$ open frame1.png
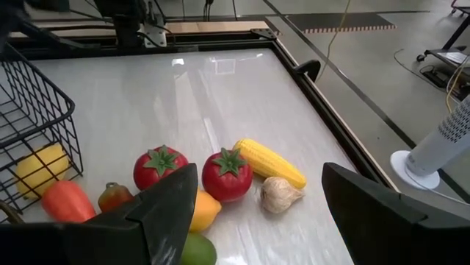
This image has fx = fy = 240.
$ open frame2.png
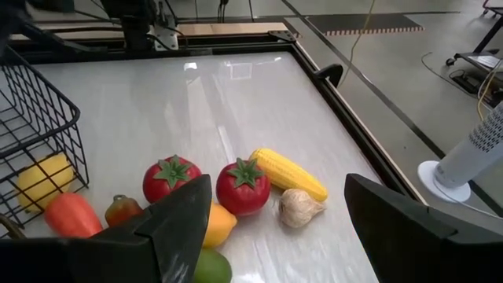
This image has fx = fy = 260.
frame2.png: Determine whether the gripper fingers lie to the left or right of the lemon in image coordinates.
right

